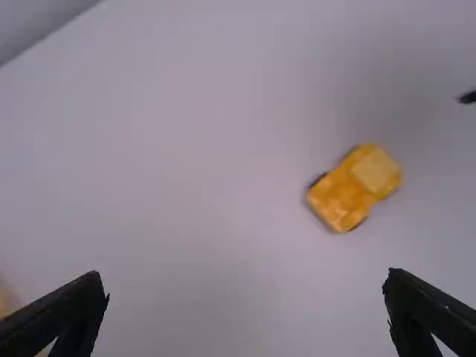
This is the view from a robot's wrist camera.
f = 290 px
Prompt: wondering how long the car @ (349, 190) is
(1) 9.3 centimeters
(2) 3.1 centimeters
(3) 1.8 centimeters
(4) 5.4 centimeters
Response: 1

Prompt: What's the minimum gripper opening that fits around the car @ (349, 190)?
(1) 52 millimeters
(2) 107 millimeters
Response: 1

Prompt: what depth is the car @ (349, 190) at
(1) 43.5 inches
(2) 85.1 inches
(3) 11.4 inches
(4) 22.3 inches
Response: 3

